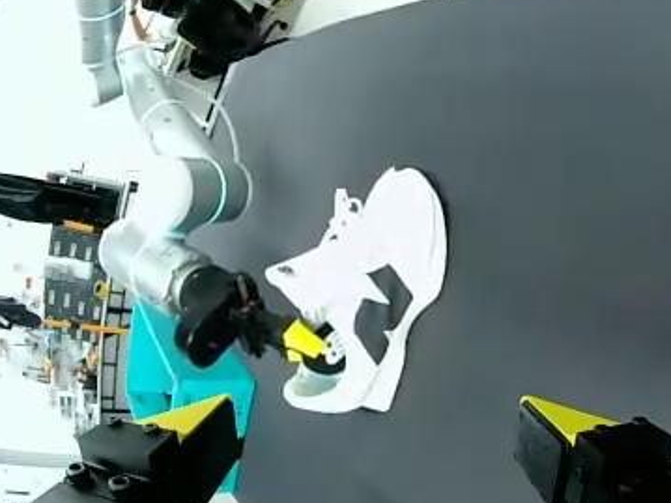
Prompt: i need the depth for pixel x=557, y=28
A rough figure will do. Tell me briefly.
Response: About 0.34 m from the camera.

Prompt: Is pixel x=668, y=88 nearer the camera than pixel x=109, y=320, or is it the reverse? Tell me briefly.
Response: Should be pixel x=668, y=88.

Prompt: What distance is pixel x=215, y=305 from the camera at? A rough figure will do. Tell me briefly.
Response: Depth: 0.42 m.

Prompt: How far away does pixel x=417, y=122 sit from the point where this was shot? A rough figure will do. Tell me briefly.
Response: Around 0.49 m.

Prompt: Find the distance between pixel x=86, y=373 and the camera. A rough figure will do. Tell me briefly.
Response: 2.73 m.

